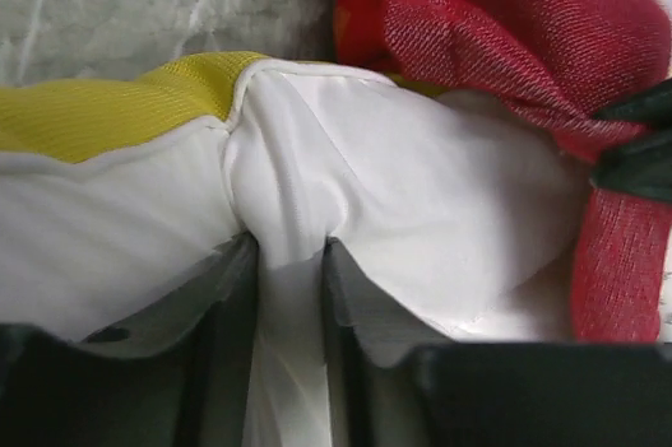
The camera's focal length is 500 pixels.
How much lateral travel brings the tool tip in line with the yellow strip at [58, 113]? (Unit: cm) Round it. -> 5 centimetres to the left.
